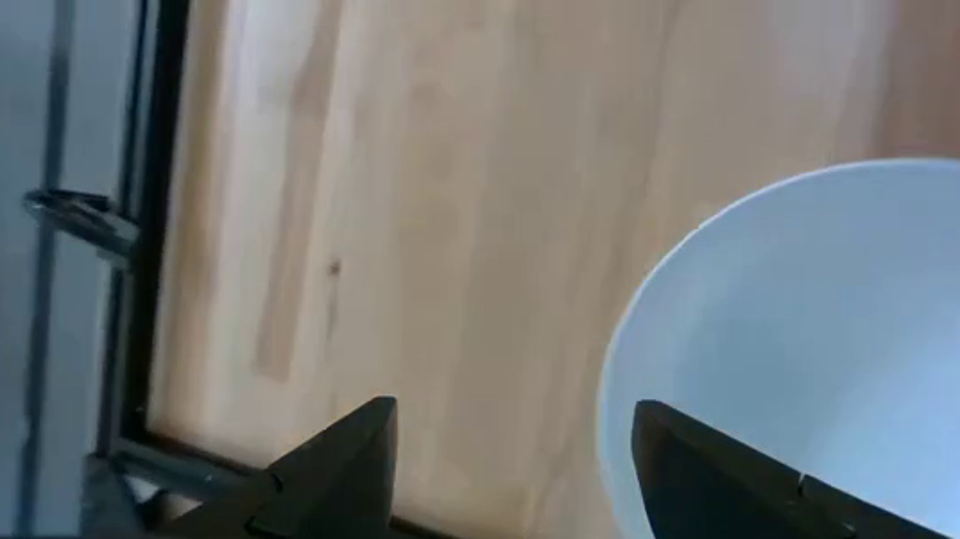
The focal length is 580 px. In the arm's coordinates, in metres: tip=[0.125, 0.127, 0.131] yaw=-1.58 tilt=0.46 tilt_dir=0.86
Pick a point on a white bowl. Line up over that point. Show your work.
White bowl: pixel (830, 328)
Going straight down, the gripper lands at: (621, 353)
Error right in the picture ≈ 0.078 m
Error up in the picture ≈ 0.013 m
Picture right, in the arm's axes = (cos(yaw), sin(yaw)) = (cos(-1.58), sin(-1.58)) = (-0.009, -1.000)
Picture up, in the arm's axes = (-sin(yaw), cos(yaw)) = (1.000, -0.009)
Move = error right · picture right + error up · picture up = 0.078 · (-0.009, -1.000) + 0.013 · (1.000, -0.009) = (0.012, -0.078) m
New position = tip + move = (0.125, 0.127) + (0.012, -0.078) = (0.137, 0.049) m
Distance to move = √(0.012² + (-0.078)²) = 0.079 m
Lined up to begin with (within 0.02 m)? 0.079 ≥ 0.02, so no
